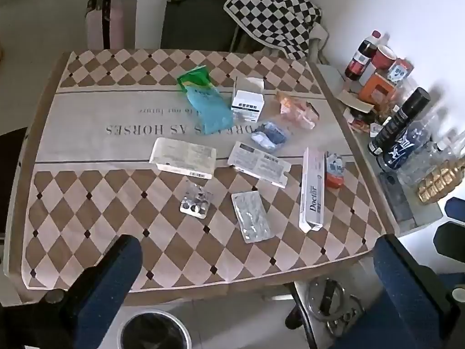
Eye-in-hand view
Please tell me the depth of the blue-green pouch as seen from the camera.
Answer: approx. 0.709 m
Length of the straight line joining the leaflets located at (182, 155) and the table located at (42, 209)?
Answer: approx. 0.348 m
How long is the leaflets?
Answer: approx. 0.149 m
